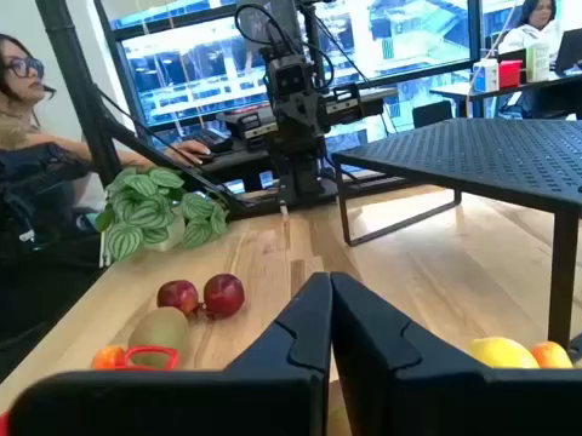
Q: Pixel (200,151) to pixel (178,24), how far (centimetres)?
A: 294.3 centimetres
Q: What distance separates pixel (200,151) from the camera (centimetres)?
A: 107.9 centimetres
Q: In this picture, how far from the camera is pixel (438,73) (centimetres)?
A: 347.3 centimetres
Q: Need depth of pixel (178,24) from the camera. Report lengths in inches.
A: 137.1 inches
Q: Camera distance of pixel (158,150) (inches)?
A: 29.3 inches
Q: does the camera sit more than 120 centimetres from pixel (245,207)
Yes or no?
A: no
